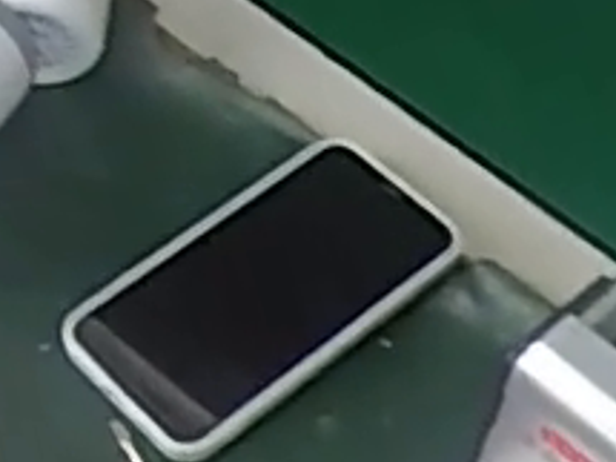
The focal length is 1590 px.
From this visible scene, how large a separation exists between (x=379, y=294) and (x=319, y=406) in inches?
1.99

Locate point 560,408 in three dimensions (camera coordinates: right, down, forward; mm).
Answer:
(65, 46, 422)

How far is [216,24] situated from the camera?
68.2 cm

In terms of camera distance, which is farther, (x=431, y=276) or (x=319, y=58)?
(x=319, y=58)

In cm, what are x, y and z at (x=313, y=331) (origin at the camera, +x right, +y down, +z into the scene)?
(0.2, 3.6, 58.2)

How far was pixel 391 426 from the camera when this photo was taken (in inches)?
22.43

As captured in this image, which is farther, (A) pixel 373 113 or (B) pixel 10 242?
(A) pixel 373 113

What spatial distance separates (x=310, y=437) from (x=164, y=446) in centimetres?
5.2

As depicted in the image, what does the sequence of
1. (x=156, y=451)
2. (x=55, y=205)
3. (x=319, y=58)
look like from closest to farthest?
(x=156, y=451) < (x=55, y=205) < (x=319, y=58)

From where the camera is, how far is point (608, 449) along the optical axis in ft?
1.364

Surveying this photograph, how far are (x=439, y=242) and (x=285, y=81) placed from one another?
0.109 meters

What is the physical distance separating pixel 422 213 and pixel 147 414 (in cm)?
13.5

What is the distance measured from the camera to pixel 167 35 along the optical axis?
680mm

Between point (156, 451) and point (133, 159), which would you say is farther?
point (133, 159)

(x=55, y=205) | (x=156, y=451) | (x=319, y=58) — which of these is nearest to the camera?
(x=156, y=451)

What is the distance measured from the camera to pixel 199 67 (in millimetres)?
661

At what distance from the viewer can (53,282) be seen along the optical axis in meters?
0.583

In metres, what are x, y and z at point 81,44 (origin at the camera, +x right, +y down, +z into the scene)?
(-0.090, -0.075, 0.633)

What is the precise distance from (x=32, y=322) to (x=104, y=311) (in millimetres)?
27

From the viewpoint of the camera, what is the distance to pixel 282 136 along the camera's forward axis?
633 millimetres

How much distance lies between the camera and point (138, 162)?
2.064 ft

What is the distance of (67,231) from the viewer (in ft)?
1.969

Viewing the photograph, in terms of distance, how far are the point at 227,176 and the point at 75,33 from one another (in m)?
0.084
